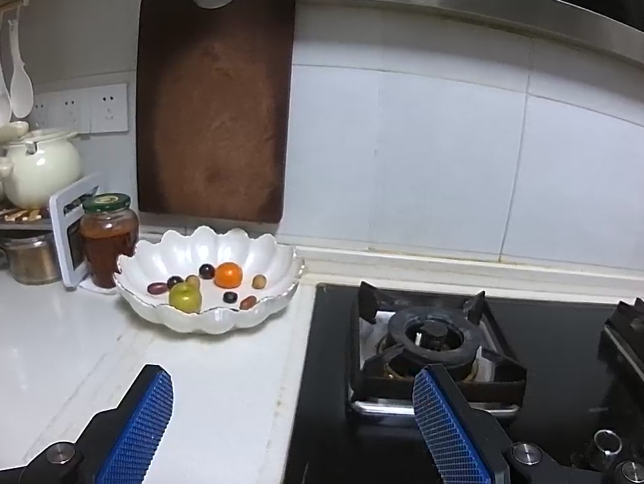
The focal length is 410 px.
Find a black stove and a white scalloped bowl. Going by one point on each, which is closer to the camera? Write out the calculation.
Black stove: at (559, 371), depth: about 46.5 cm
White scalloped bowl: at (177, 253), depth: about 68.4 cm
Comparison: 46.5 < 68.4
Closer to the camera: black stove
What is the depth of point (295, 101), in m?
0.634
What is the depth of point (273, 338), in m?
0.545
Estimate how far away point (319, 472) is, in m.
0.338
